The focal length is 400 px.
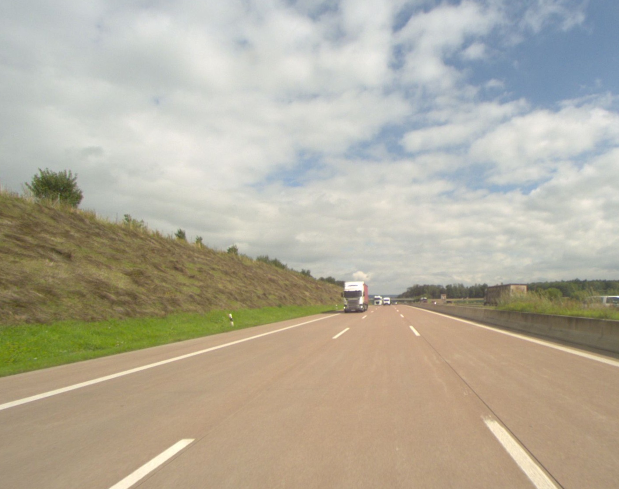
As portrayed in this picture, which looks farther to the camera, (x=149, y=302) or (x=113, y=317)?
(x=149, y=302)

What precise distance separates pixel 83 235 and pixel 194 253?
19.6 meters

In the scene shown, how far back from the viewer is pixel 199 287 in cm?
3830

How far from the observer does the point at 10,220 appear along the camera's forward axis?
2861 cm

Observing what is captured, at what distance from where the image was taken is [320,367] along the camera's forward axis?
989cm

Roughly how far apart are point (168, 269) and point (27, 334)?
21.5 meters

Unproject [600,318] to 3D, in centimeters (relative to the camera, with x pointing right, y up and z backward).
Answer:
(843, -205, -994)

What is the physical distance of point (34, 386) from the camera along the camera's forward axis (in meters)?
9.74

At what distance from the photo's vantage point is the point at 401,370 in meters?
8.75

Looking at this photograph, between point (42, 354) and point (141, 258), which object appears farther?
point (141, 258)

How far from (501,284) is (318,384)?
5925 centimetres

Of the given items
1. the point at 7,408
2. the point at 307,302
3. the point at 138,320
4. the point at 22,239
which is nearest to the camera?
the point at 7,408

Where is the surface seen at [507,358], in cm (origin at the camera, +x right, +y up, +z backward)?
(525, -296, -940)

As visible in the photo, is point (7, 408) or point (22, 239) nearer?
point (7, 408)

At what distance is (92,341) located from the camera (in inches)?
705

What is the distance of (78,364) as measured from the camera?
12.8 metres

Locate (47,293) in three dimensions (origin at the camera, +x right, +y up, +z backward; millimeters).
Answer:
(-11995, -2546, -21520)

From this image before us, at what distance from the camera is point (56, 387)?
944cm

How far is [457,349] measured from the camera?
11.4m

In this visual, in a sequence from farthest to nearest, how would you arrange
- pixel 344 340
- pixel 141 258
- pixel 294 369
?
pixel 141 258
pixel 344 340
pixel 294 369

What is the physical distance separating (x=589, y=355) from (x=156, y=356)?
13.3m

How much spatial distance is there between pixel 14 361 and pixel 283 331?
1141 centimetres

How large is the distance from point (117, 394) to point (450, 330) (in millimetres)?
14785
